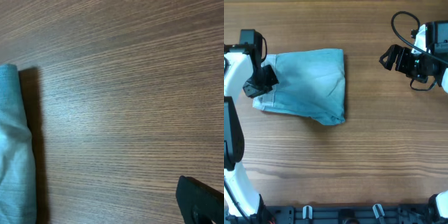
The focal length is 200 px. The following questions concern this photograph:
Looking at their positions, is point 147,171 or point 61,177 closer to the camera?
point 147,171

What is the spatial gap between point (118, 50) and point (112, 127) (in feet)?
0.275

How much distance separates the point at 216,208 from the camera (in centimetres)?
7.5

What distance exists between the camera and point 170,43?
0.201 m

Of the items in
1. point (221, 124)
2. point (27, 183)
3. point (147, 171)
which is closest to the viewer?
point (221, 124)

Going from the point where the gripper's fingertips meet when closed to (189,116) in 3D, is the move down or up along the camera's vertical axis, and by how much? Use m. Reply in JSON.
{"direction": "up", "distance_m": 0.030}

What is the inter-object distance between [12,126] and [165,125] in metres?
0.182

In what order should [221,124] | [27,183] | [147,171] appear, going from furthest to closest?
[27,183], [147,171], [221,124]

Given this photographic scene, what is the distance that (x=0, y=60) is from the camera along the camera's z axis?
28.6cm

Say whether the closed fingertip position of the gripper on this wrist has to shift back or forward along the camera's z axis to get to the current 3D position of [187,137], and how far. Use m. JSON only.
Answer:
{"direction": "forward", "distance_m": 0.104}

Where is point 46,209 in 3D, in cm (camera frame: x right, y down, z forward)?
(-8.8, 13.1, 26.2)

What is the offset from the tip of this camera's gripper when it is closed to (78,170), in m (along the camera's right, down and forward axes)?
(-0.028, 0.036, 0.148)

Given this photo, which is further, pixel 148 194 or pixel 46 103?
pixel 46 103

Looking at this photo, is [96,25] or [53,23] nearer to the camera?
[96,25]

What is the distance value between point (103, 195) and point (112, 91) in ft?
0.388

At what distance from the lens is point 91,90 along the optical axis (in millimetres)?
232

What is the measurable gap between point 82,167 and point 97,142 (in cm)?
3.7

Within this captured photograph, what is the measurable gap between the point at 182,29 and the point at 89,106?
0.396ft

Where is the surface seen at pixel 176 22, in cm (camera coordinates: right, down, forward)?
(6.0, -8.5, 19.8)

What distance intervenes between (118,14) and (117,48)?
0.036 meters

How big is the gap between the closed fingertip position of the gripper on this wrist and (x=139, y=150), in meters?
0.127

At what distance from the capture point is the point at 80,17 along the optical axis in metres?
0.234

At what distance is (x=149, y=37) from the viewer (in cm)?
20.7

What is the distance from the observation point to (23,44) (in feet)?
0.880

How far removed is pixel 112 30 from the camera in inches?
8.68

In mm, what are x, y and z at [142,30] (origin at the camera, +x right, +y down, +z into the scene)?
(30, -83, 209)

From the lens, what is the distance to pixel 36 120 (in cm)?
26.3
